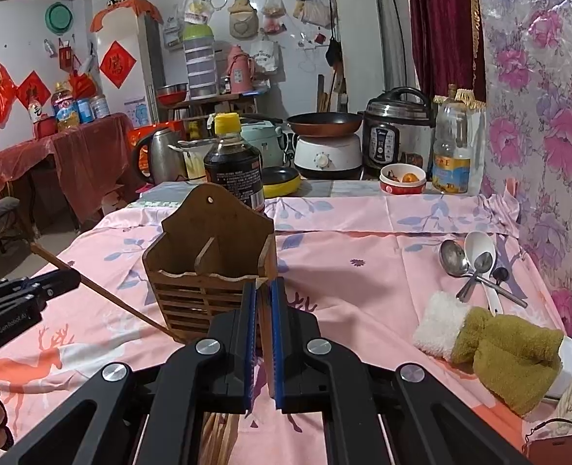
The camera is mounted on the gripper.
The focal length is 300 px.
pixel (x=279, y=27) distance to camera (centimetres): 202
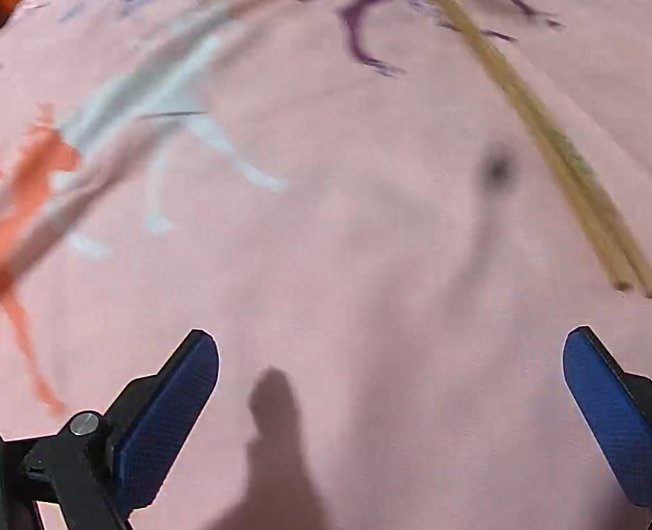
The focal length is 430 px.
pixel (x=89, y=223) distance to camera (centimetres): 18
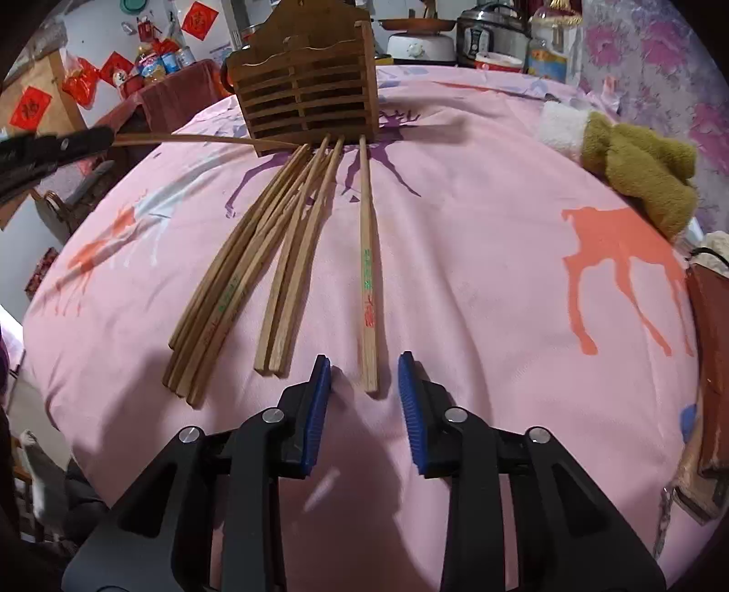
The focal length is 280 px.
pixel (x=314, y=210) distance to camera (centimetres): 19
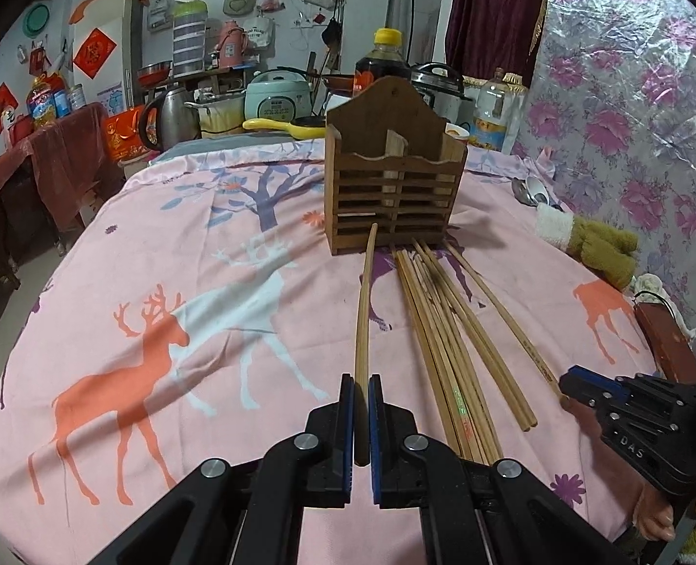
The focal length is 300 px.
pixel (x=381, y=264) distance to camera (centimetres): 32
